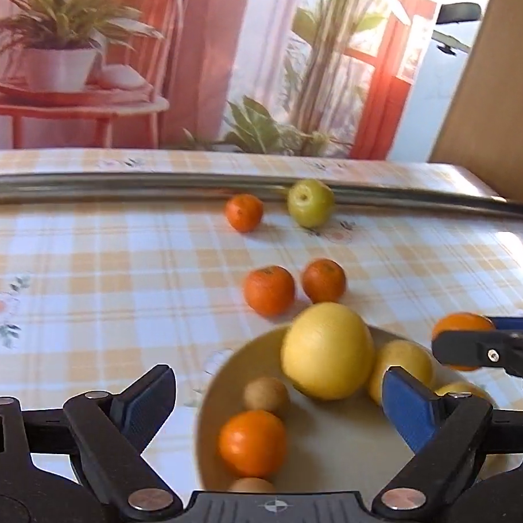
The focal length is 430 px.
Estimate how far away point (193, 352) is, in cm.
28.0
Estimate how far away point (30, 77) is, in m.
0.632
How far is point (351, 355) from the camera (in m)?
0.241
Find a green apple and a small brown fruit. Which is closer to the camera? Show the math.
Green apple: at (311, 203), depth ≈ 41.1 cm
Small brown fruit: at (266, 394), depth ≈ 23.3 cm
Depths: 23.3 < 41.1
Closer to the camera: small brown fruit
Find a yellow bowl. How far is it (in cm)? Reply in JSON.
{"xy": [343, 449], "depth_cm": 24.1}
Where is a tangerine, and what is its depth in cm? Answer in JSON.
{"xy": [252, 443], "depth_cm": 19.9}
